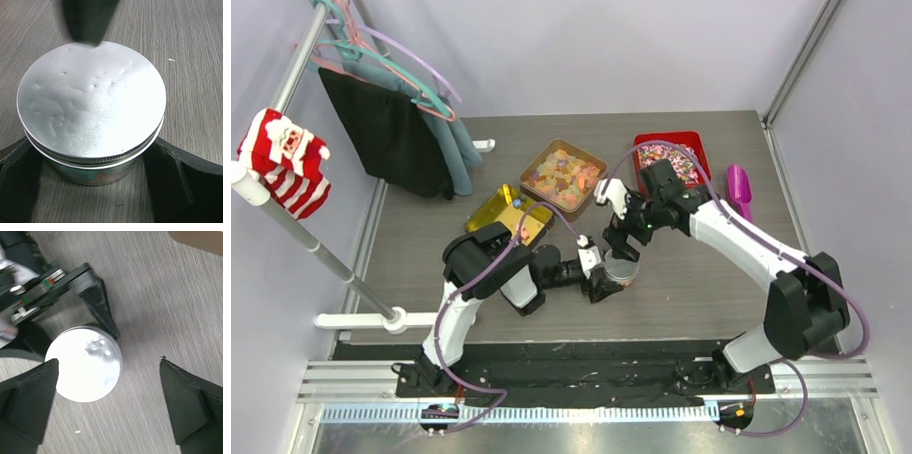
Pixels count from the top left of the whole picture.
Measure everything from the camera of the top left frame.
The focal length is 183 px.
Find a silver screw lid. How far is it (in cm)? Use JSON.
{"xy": [91, 97], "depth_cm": 9.4}
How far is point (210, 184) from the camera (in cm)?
6.2
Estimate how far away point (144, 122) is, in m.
0.088
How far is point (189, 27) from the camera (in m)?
0.243
